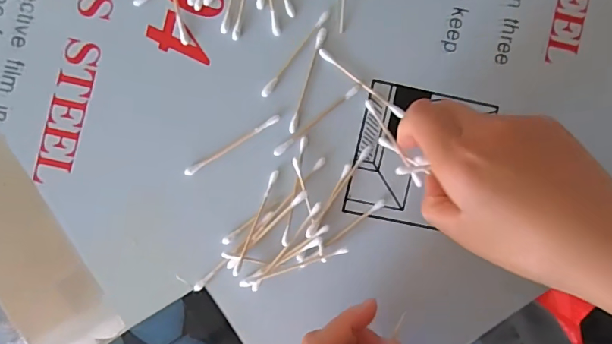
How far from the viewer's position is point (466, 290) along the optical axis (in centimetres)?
31.6

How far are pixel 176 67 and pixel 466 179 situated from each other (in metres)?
0.204

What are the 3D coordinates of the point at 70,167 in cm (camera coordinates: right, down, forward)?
(-15.3, -0.3, 31.4)

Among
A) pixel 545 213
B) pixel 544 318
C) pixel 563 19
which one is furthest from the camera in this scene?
pixel 544 318

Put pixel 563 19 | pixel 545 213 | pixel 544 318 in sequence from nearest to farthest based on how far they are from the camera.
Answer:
pixel 545 213, pixel 563 19, pixel 544 318

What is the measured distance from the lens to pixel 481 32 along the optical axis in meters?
0.292

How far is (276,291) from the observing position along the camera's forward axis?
316mm

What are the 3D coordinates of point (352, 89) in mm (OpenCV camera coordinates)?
(32, -56, 296)

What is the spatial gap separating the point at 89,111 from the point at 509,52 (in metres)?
0.286

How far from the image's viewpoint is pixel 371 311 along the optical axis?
9.96 inches

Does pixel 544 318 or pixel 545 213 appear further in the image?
pixel 544 318

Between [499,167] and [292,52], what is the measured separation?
0.532 feet

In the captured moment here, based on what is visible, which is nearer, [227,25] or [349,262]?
[227,25]

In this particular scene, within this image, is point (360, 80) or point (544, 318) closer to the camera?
point (360, 80)

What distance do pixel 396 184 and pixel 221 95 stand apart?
0.132 meters

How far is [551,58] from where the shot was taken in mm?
290

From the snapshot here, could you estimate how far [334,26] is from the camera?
296 millimetres

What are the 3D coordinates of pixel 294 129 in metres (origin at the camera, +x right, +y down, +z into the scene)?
(-0.007, -0.029, 0.299)

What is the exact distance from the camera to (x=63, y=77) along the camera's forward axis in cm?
31.2

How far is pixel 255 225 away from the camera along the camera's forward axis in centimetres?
29.9

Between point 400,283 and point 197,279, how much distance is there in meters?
0.146

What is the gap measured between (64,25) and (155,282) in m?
0.180

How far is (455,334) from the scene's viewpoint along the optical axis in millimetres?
311
